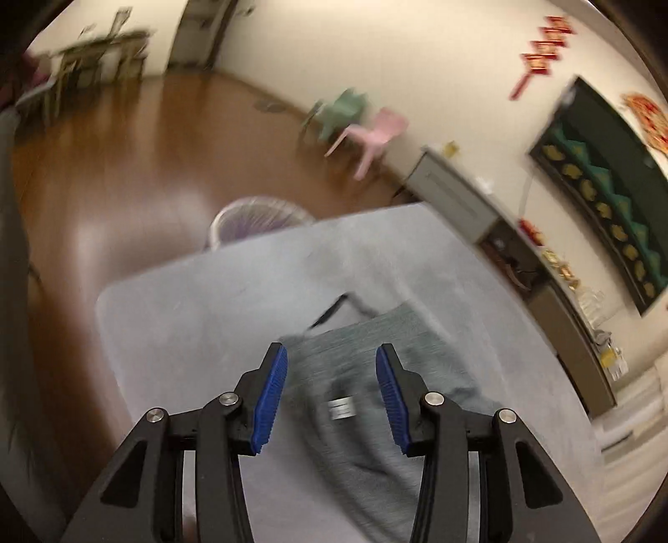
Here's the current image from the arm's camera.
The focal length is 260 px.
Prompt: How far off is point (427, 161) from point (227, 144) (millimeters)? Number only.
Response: 1335

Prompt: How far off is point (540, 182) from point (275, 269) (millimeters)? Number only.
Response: 1762

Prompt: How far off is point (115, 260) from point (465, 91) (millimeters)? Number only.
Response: 2209

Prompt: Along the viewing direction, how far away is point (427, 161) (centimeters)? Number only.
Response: 139.6

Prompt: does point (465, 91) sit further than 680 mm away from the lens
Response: yes

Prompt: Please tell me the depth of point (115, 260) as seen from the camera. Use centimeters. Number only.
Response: 72.3

